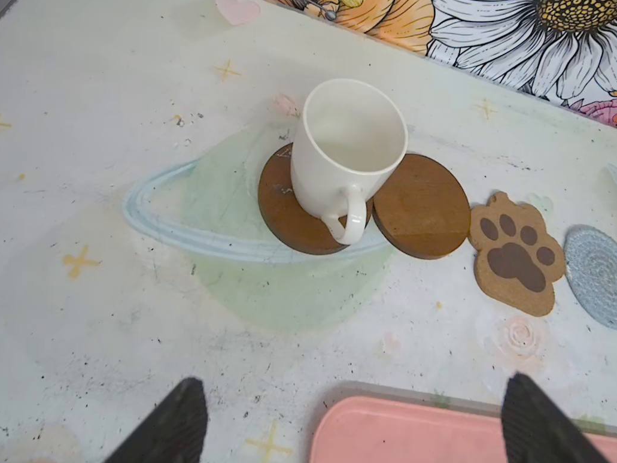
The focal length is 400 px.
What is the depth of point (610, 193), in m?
0.53
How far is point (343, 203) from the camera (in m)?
0.30
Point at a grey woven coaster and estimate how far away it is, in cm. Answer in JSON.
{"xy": [605, 281], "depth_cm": 44.7}
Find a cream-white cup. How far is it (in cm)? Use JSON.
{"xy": [349, 146], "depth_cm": 35.8}
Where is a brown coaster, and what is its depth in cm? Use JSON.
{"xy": [421, 201], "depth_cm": 41.4}
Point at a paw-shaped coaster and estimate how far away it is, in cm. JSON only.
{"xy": [521, 266], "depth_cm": 42.0}
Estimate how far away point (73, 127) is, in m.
0.35
